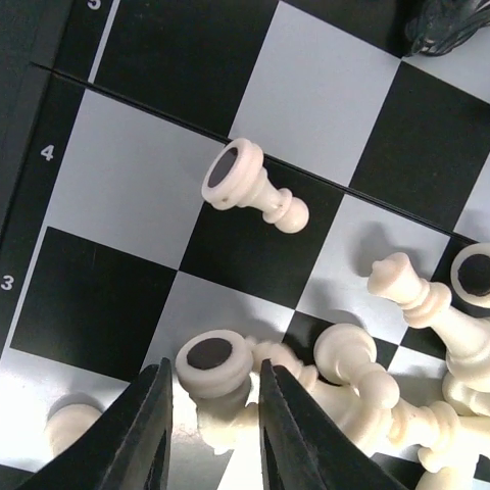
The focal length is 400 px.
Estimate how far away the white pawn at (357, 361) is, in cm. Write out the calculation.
Real size: about 2.2 cm
Opposite edges: (318, 338), (398, 386)
Apparent size = sqrt((398 - 318)^2 + (386 - 338)^2) = 93 px
Depth = focal length * real size / apparent size = 400 * 2.2 / 93 = 9.5 cm
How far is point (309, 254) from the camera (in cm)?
9.9
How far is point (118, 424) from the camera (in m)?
0.07
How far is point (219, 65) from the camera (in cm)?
8.8
